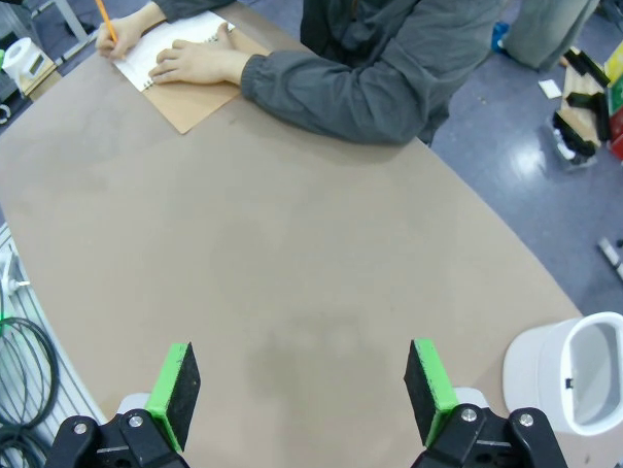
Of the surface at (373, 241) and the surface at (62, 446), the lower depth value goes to the surface at (62, 446).
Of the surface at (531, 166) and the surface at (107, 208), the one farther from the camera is the surface at (531, 166).
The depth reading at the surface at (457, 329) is 17.4 in.
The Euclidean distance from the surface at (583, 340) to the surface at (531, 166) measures 55.2 in.
